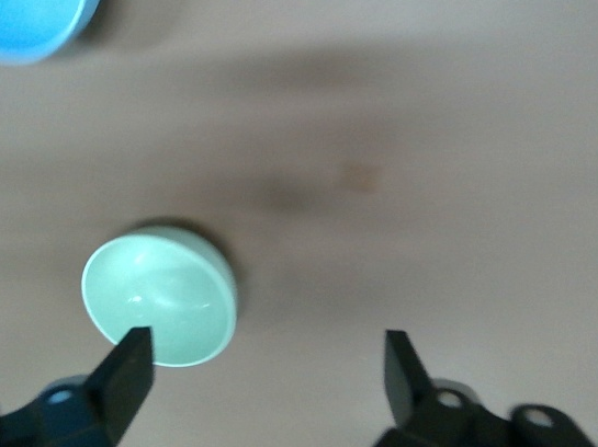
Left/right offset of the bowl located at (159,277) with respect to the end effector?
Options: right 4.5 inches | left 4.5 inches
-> left 4.5 inches
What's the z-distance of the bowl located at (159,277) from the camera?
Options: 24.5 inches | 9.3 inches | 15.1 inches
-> 15.1 inches
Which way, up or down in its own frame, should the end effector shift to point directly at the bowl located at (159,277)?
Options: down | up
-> down
